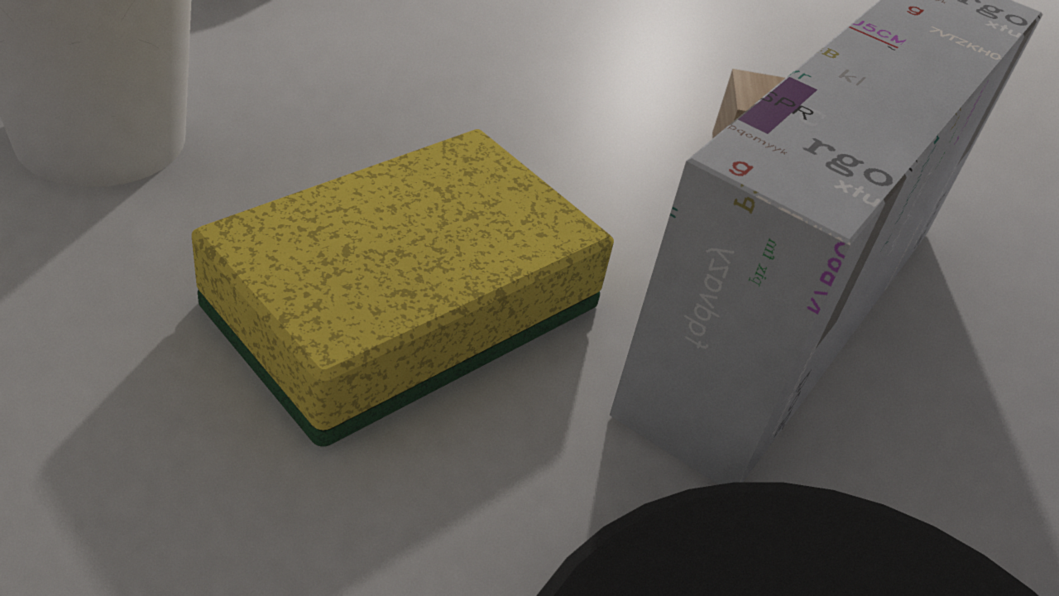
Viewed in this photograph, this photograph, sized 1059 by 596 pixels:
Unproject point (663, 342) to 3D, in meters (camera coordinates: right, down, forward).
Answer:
(0.035, 0.012, 0.267)

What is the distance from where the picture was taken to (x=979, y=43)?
299 mm

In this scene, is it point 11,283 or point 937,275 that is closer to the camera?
point 11,283

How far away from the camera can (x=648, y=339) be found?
10.63 inches

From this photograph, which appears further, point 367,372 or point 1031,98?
point 1031,98

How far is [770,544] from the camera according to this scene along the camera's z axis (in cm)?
25.1

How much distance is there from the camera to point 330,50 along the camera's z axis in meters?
0.42

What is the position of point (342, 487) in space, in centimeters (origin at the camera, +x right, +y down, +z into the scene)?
(-4.8, 4.9, 26.5)

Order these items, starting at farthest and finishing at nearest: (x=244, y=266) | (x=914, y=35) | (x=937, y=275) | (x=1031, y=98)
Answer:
(x=1031, y=98) → (x=937, y=275) → (x=914, y=35) → (x=244, y=266)

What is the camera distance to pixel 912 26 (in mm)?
301

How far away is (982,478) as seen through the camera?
0.30 metres

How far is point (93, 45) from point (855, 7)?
37.5cm

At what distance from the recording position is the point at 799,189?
23.1 centimetres

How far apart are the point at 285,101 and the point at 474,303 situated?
0.500ft

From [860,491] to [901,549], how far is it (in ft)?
0.12

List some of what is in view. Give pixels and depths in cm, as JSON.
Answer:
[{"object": "sponge", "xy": [396, 279], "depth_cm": 28.2}]

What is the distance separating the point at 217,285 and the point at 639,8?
0.28 m

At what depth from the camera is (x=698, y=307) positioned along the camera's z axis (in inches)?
9.99
